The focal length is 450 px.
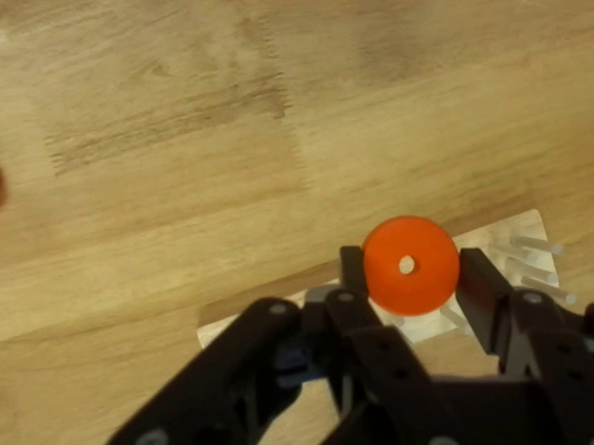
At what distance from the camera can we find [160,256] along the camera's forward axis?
266 millimetres

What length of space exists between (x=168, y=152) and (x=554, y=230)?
24.2cm

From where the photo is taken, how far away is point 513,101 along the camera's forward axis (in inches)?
10.74

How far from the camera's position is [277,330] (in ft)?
0.361

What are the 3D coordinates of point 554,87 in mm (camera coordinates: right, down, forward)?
(160, -85, 274)

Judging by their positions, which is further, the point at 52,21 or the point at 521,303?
the point at 52,21

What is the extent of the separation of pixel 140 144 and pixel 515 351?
220 millimetres

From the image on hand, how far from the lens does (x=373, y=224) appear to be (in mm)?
273

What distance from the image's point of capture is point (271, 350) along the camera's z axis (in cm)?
10.6

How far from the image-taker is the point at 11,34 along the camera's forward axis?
0.252 metres

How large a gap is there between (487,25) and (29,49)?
0.851 ft

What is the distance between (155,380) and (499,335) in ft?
0.686

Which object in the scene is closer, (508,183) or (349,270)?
(349,270)

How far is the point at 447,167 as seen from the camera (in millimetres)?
273

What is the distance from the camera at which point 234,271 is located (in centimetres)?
26.9

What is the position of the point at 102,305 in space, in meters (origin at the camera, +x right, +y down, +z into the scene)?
(-0.110, 0.047, 0.266)

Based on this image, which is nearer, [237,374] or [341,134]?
[237,374]

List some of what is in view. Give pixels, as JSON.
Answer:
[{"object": "board", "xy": [480, 240]}]
